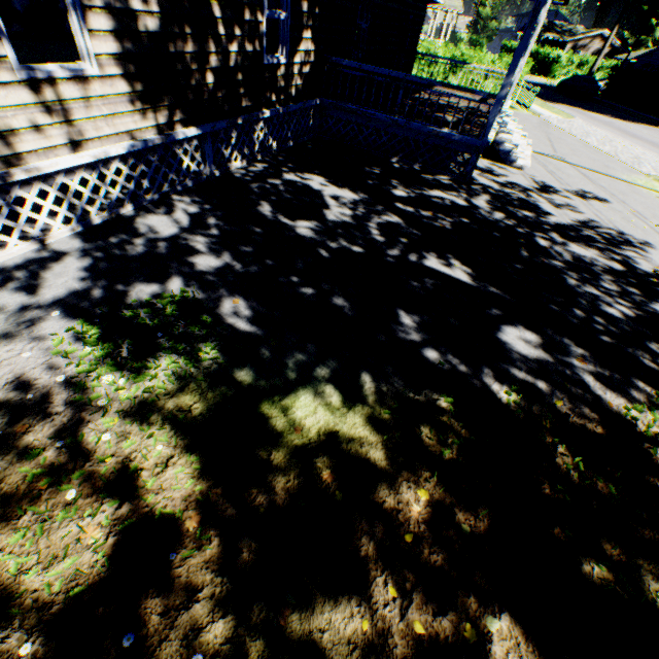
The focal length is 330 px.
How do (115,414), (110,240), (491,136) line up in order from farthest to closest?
1. (491,136)
2. (110,240)
3. (115,414)

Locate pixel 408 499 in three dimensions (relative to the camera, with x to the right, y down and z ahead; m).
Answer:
(0.71, 1.54, 2.98)

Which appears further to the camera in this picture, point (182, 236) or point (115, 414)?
point (182, 236)

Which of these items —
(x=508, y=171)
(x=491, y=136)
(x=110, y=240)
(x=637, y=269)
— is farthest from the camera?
(x=508, y=171)

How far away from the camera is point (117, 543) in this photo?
8.10ft

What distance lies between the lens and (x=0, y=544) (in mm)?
2371

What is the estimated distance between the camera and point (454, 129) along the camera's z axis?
975 centimetres

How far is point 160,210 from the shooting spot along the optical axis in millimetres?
6016

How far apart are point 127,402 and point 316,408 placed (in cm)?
190

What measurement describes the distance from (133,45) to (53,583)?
21.2 feet

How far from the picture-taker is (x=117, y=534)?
2.50m

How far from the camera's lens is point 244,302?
15.0 feet

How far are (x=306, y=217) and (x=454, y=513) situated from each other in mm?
5568

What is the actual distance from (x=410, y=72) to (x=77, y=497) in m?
20.9

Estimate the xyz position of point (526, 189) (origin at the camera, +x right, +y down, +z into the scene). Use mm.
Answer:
(5877, -4158, 9820)

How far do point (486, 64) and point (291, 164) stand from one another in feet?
73.2

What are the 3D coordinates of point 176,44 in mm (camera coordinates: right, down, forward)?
(-2489, -4634, 5363)

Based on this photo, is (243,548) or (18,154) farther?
(18,154)

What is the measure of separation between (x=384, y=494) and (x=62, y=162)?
5797mm

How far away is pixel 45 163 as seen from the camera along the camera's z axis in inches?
171

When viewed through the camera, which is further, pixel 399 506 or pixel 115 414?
pixel 115 414

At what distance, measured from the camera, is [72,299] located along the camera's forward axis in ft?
13.7

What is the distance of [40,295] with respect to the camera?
4137 mm
